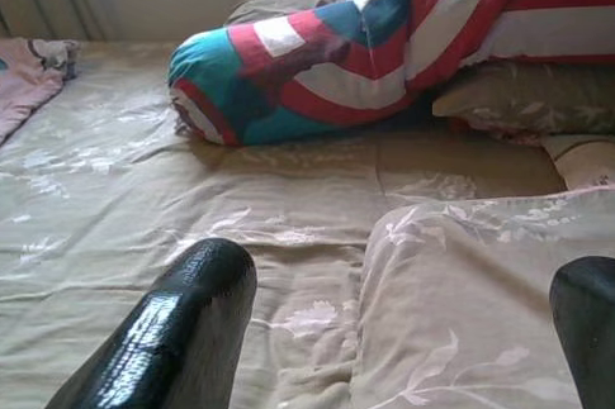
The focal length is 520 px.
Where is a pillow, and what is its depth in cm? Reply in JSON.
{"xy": [507, 98], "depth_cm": 80.9}
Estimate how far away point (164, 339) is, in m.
0.066
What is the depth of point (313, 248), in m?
0.689
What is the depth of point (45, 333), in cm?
56.8
